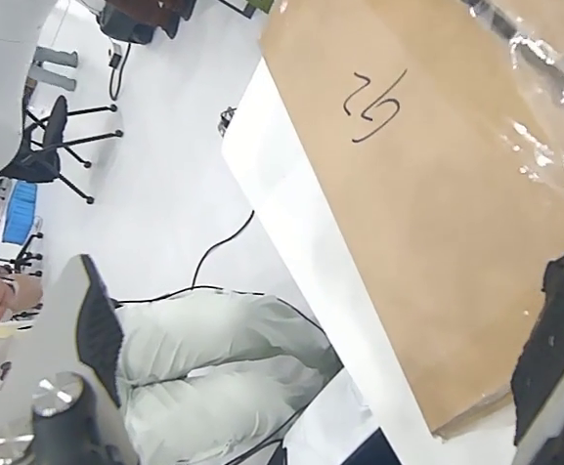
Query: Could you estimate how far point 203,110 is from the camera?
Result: 229.9 cm
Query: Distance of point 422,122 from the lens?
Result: 20.5 cm
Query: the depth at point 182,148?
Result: 240.5 cm
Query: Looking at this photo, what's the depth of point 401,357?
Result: 19.4 cm
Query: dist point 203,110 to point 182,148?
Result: 23.3 cm
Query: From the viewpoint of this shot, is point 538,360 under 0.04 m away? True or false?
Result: false
